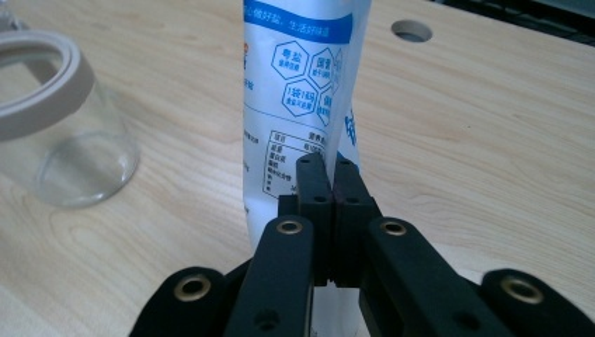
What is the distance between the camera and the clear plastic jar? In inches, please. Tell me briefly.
7.0 inches or so.
